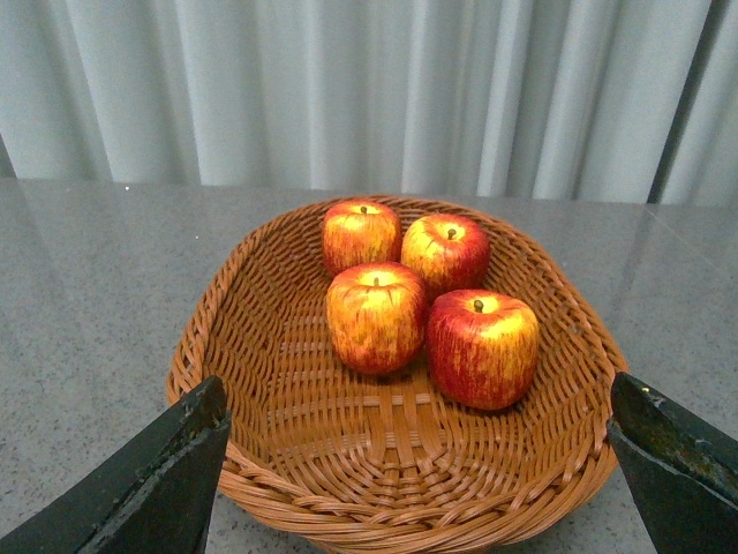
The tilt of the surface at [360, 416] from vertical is 89 deg.
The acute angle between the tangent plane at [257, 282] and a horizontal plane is 64 deg.
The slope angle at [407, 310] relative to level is 56 deg.
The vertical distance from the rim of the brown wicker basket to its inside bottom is 2.1 inches.
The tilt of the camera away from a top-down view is 61 deg.
